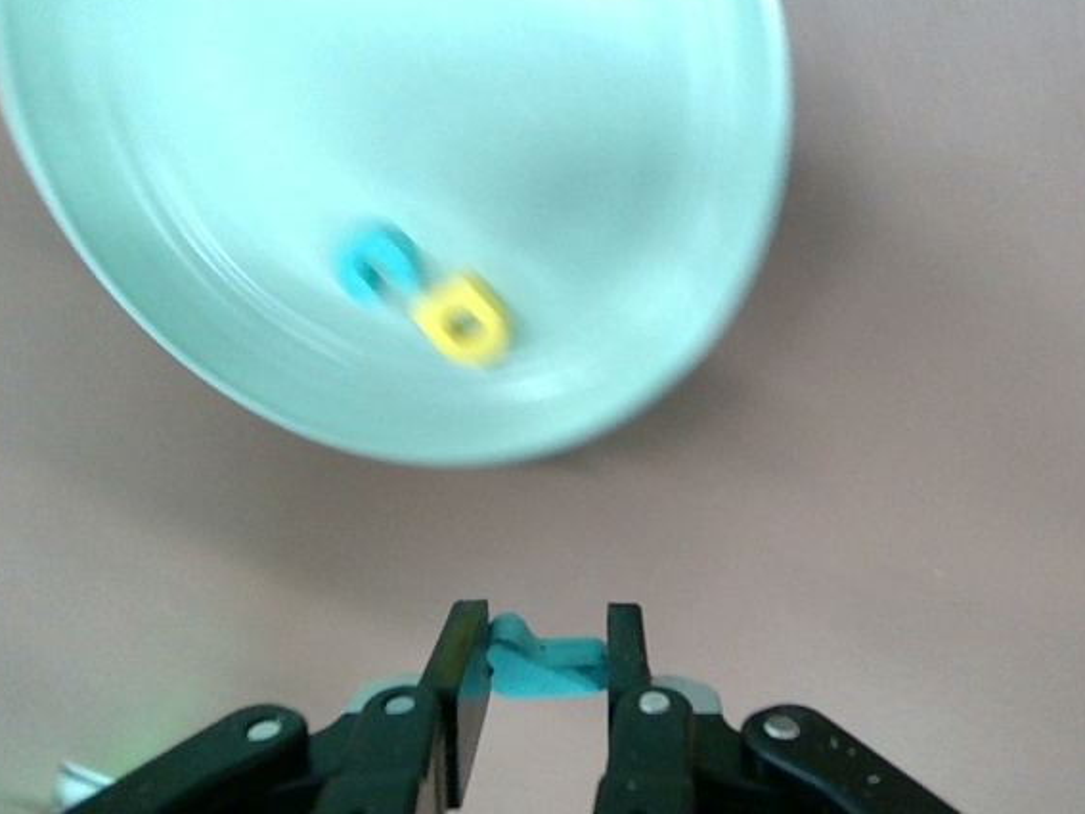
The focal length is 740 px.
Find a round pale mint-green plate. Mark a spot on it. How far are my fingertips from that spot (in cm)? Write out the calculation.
Where the fingertips would meet: pixel (544, 643), depth: about 16.4 cm
Round pale mint-green plate: pixel (536, 85), depth: about 19.5 cm
Ahead = object depth - fingertip depth = 19.5 - 16.4 = 3.1 cm
Right of the fingertips: about -0.4 cm
Down from the fingertips: about -13.5 cm
Distance = sqrt(ahead^2 + right^2 + down^2) = sqrt(3.1^2 + (-0.4)^2 + (-13.5)^2) = 13.9 cm
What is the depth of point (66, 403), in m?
0.27
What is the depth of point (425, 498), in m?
0.27
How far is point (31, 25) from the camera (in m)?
0.18
